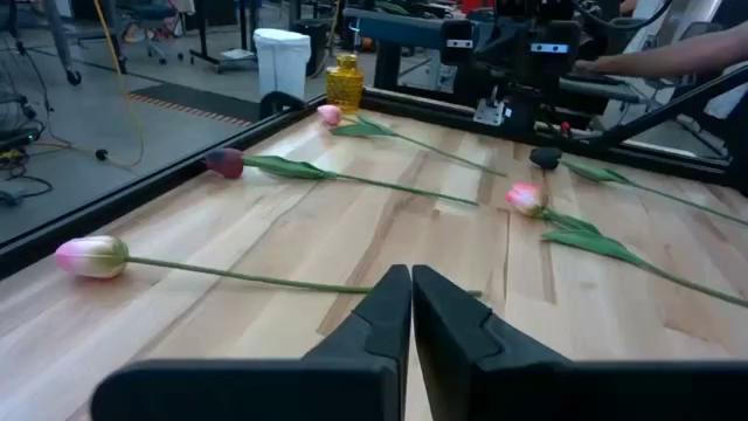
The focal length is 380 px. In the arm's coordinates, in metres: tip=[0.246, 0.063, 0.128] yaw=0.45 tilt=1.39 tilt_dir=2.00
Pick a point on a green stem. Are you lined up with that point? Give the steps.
Green stem: pixel (341, 176)
Spot straight below the gripper: below the picture
Gap right in the picture ≈ -0.042 m
Gap up in the picture ≈ 0.355 m
Picture right, in the arm's axes = (cos(yaw), sin(yaw)) = (cos(0.45), sin(0.45)) = (0.900, 0.435)
Picture up, in the arm's axes = (-sin(yaw), cos(yaw)) = (-0.435, 0.900)
Move = gap right * picture right + gap up * picture up = -0.042 * (0.900, 0.435) + 0.355 * (-0.435, 0.900) = (-0.192, 0.301) m
New position = tip + move = (0.246, 0.063) + (-0.192, 0.301) = (0.054, 0.364) m
Length of the move = sqrt((-0.192)^2 + 0.301^2) = 0.357 m
Lined up (within 0.02 m)? 0.357 >= 0.02, so no
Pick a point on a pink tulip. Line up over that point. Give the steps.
Pink tulip: pixel (91, 256)
Spot straight below the gripper: below the picture
Gap right in the picture ≈ -0.206 m
Gap up in the picture ≈ 0.133 m
Picture right, in the arm's axes = (cos(yaw), sin(yaw)) = (cos(0.45), sin(0.45)) = (0.900, 0.435)
Picture up, in the arm's axes = (-sin(yaw), cos(yaw)) = (-0.435, 0.900)
Move = gap right * picture right + gap up * picture up = -0.206 * (0.900, 0.435) + 0.133 * (-0.435, 0.900) = (-0.243, 0.030) m
New position = tip + move = (0.246, 0.063) + (-0.243, 0.030) = (0.003, 0.093) m
Length of the move = sqrt((-0.243)^2 + 0.030^2) = 0.245 m
Lined up to begin with (within 0.02 m)? 0.245 >= 0.02, so no
